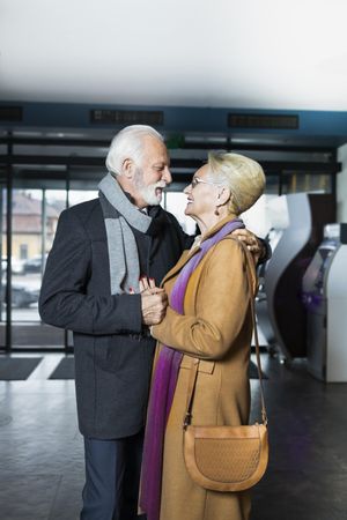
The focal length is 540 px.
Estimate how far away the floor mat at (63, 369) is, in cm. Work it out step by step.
Endpoints: (49, 376), (74, 376)
Real size ≈ 29.2 cm
Apparent size = 74 - 49 = 25 px
Distance from the camera = focal length * real size / apparent size = 540 * 29.2 / 25 = 630.7 cm
